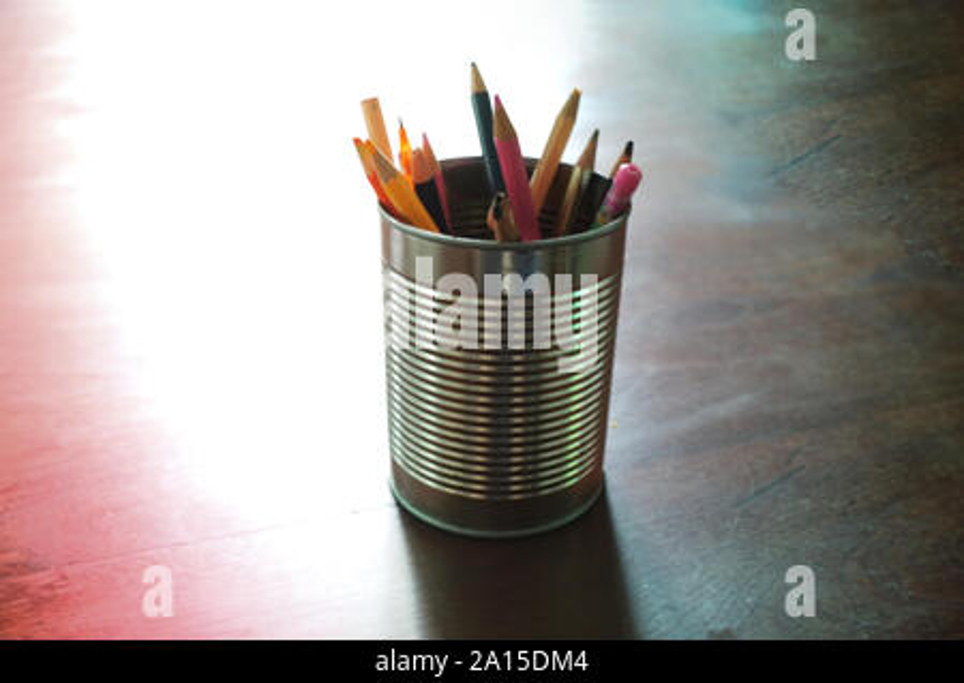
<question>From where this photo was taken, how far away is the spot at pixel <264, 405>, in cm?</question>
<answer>Around 74.3 centimetres</answer>
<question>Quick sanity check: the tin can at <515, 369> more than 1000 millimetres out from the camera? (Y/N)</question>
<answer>N</answer>
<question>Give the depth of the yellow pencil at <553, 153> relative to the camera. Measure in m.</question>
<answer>Around 0.640 metres</answer>
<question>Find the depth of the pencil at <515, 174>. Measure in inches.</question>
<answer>Around 24.4 inches</answer>
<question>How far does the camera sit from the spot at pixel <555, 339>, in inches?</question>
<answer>Around 24.8 inches</answer>
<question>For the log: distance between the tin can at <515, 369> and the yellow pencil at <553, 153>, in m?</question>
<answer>Around 0.070 metres</answer>
